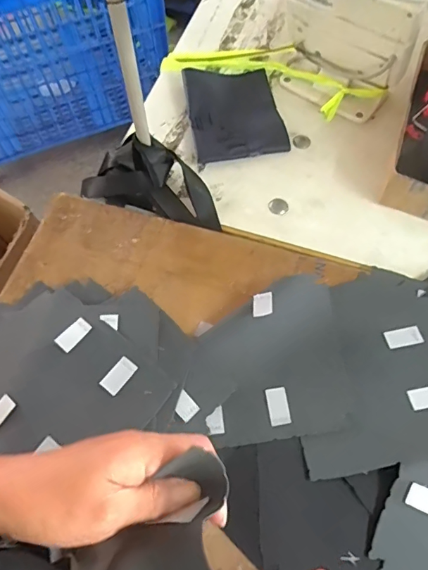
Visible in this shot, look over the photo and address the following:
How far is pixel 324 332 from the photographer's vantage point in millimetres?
485

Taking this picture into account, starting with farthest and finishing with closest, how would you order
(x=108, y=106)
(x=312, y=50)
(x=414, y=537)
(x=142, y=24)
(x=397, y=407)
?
(x=108, y=106) → (x=142, y=24) → (x=312, y=50) → (x=397, y=407) → (x=414, y=537)

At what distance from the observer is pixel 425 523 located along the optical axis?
404 mm

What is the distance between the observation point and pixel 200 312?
50.8 centimetres

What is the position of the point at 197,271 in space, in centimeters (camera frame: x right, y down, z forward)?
(-1.9, -1.6, 52.6)

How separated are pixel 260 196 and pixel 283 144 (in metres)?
0.091

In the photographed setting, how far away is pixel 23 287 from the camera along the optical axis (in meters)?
0.540

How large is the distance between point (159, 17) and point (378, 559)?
134.9 cm

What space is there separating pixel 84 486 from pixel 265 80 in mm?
638

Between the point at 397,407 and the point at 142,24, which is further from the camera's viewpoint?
the point at 142,24

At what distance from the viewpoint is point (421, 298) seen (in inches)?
20.03

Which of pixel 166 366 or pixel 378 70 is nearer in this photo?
pixel 166 366

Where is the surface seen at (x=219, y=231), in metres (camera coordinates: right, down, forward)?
(0.008, -0.067, 0.562)

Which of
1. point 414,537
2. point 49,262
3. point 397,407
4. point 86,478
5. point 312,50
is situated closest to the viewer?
point 86,478

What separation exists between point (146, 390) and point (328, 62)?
53.4 centimetres

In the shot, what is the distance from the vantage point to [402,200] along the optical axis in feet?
1.811

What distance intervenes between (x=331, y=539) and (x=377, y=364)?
17.5 centimetres

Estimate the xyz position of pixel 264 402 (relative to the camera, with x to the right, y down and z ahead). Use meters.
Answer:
(0.052, 0.121, 0.459)

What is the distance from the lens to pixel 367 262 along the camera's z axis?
547 mm

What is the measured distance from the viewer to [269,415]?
454 millimetres

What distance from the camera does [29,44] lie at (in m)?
1.557

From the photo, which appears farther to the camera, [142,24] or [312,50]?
[142,24]

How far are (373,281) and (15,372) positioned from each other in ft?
1.341
